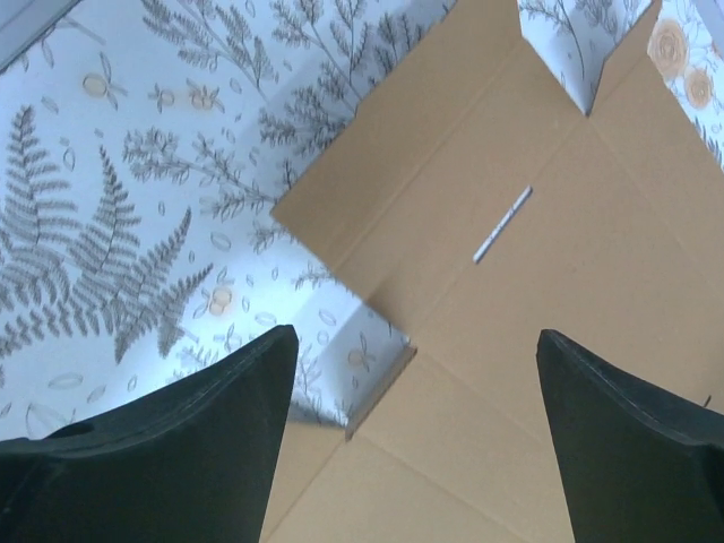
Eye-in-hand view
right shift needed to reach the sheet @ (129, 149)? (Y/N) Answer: N
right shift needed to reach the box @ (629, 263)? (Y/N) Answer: Y
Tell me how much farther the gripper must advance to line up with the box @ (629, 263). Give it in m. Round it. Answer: 0.15 meters
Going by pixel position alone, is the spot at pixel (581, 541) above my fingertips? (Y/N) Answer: N
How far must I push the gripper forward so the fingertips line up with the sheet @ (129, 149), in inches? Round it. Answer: 4 inches
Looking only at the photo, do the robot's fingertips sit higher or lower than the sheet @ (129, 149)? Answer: lower
